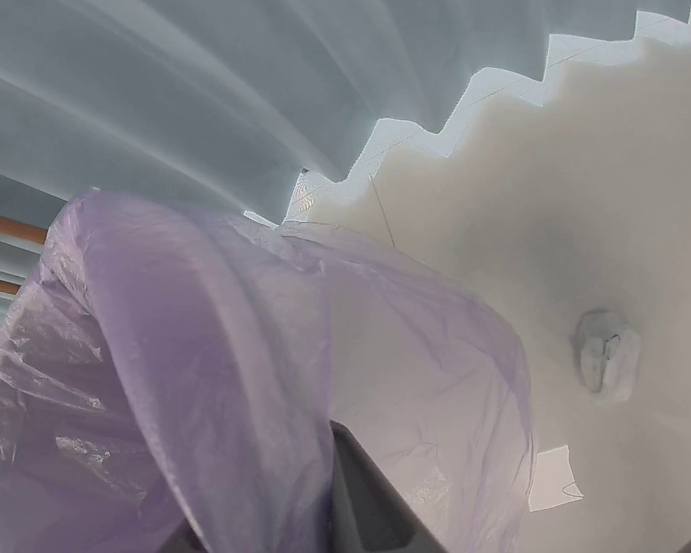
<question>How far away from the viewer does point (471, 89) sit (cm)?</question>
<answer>51.9 centimetres</answer>
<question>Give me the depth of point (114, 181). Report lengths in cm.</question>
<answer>47.2 centimetres</answer>
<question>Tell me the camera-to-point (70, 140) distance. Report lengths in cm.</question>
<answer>38.3 centimetres</answer>
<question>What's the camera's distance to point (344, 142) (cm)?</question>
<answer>53.3 centimetres</answer>
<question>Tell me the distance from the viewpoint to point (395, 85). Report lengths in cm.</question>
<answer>46.1 centimetres</answer>
